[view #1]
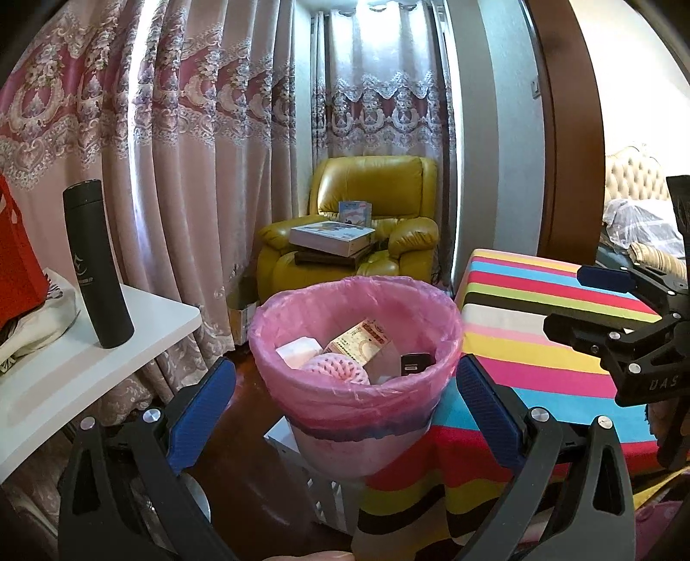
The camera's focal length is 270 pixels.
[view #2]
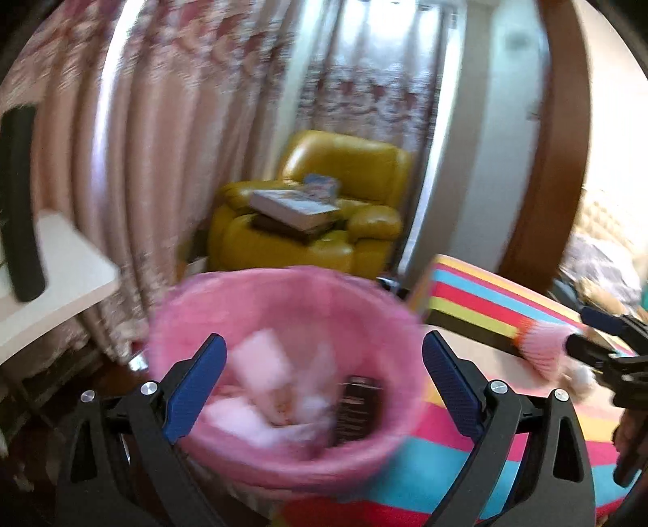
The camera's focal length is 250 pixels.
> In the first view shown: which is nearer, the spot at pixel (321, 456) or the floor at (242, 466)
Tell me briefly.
The spot at pixel (321, 456), by the look of it.
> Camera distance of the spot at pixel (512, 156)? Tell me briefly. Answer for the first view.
About 1.079 m.
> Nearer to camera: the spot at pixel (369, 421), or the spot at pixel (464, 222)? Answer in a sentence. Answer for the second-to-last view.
The spot at pixel (369, 421) is in front.
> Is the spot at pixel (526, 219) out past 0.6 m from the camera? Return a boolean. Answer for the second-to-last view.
True
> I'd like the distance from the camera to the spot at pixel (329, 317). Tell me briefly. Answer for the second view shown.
0.305 m.
